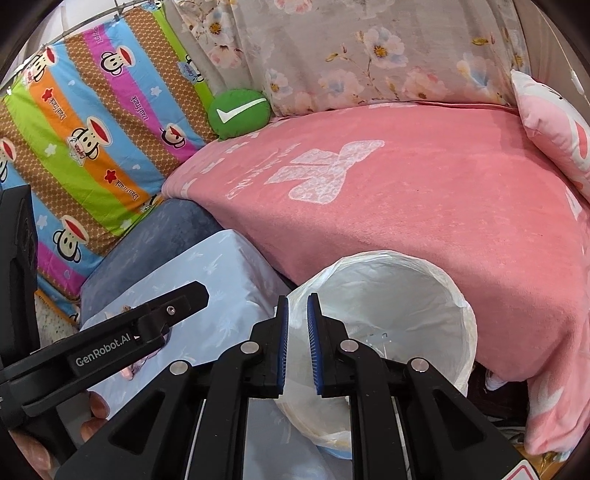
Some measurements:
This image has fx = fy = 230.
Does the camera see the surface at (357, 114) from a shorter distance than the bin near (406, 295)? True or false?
false
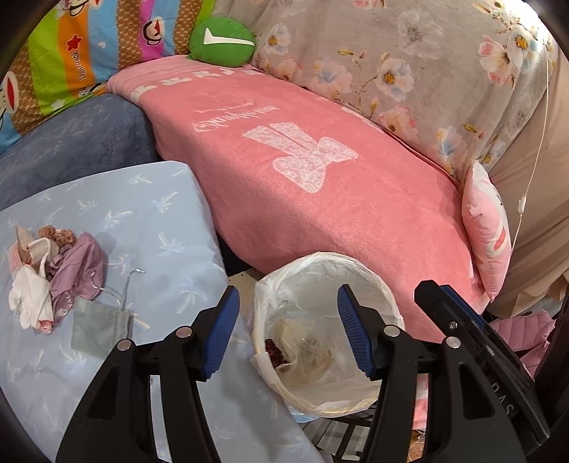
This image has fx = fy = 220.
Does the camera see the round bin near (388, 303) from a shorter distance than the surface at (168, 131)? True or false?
true
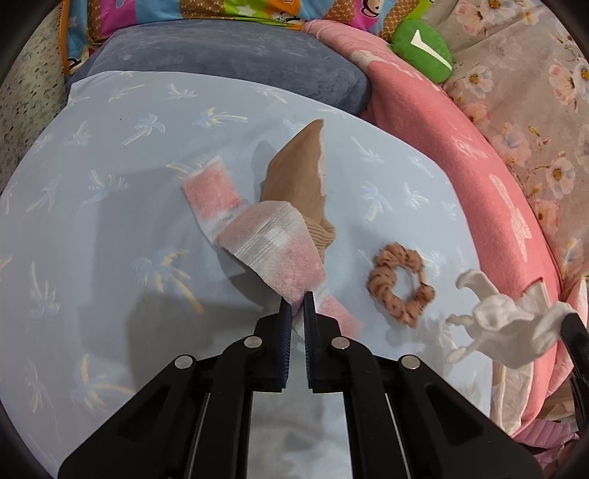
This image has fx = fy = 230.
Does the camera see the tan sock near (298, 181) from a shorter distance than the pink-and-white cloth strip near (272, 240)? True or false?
false
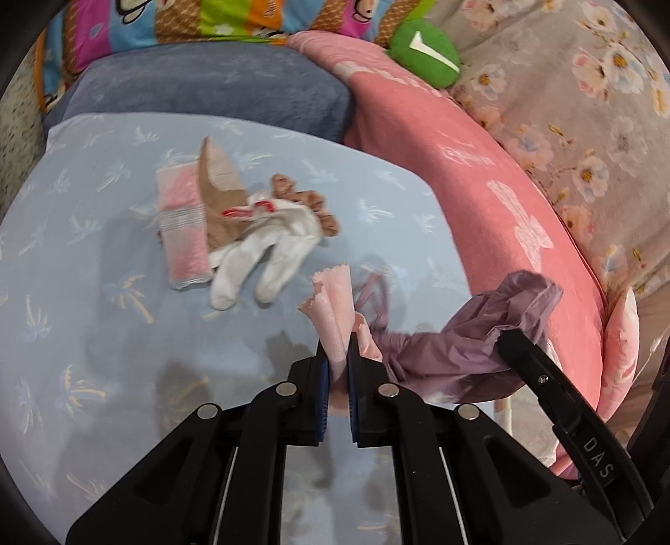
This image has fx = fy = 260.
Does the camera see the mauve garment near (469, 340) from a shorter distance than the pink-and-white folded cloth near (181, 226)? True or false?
true
